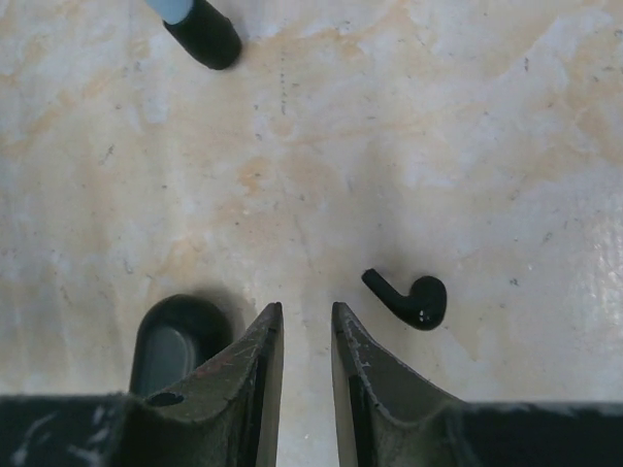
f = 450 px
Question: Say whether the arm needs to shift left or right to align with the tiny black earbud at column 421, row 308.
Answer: right

